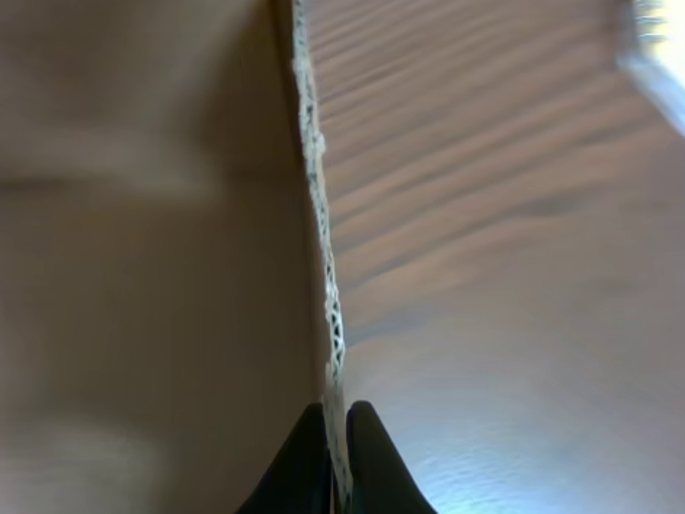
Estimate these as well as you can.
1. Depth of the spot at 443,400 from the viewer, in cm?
18 cm
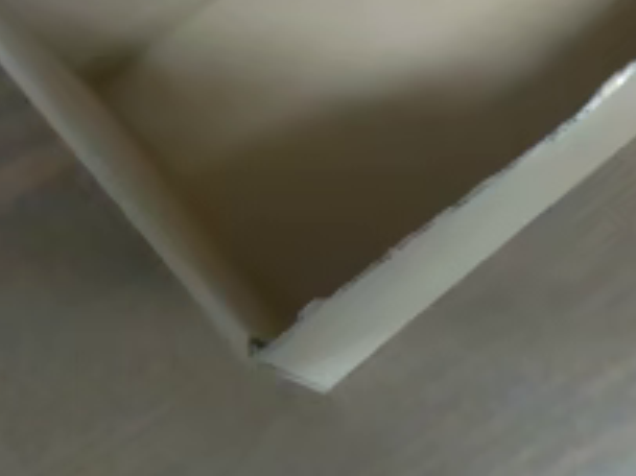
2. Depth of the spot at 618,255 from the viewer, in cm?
33 cm
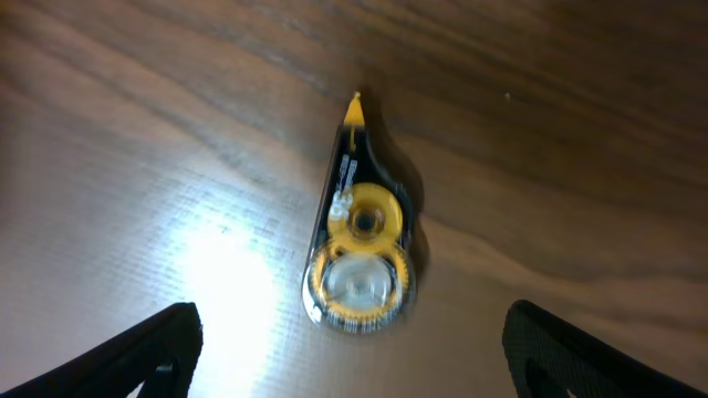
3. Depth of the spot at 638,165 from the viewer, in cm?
14 cm
